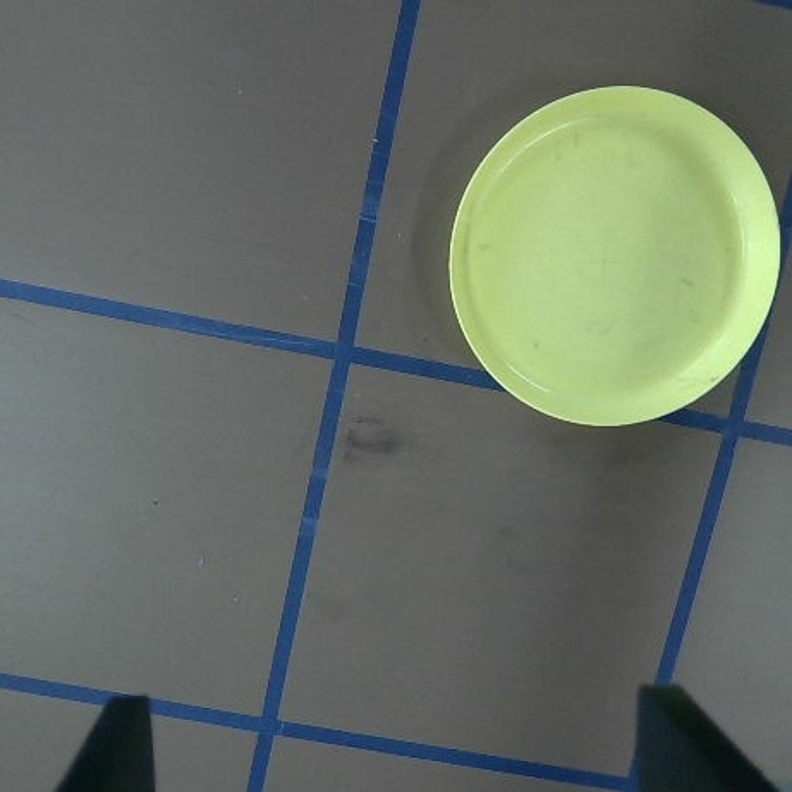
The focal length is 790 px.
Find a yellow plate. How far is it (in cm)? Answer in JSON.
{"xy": [617, 236], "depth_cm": 45.2}
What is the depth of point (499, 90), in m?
0.442
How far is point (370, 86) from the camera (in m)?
0.441
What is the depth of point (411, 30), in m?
0.436
